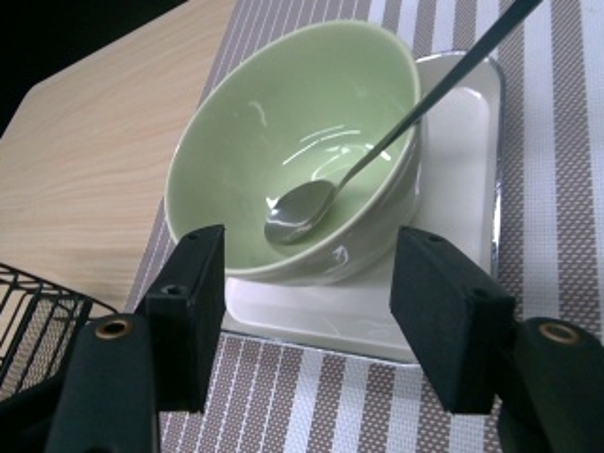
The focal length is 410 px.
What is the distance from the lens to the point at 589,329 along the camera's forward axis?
14.6cm

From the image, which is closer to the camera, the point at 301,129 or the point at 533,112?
the point at 533,112

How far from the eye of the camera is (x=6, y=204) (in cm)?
49.5

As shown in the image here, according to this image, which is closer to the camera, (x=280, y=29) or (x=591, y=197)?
(x=591, y=197)

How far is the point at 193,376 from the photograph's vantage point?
74 mm

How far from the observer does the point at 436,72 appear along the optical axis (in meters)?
0.212

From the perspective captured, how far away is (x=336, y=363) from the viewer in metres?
0.185

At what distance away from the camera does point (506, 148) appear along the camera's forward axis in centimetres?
19.0

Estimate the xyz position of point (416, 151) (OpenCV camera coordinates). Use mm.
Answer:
(37, -25, 139)

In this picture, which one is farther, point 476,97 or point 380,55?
point 476,97

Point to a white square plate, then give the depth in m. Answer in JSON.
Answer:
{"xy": [453, 142], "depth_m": 0.202}

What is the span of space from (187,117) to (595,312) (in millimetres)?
309

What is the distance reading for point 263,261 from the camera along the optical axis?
19.8cm

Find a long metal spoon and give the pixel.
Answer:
[361, 161]

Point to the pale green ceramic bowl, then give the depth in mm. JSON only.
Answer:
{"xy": [295, 150], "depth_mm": 225}

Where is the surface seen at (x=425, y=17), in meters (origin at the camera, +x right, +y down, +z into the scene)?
(0.074, -0.126, 0.253)

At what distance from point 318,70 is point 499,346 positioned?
16.1 centimetres

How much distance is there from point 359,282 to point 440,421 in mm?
65

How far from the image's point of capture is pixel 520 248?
169 mm

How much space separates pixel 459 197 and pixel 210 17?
1.120 ft
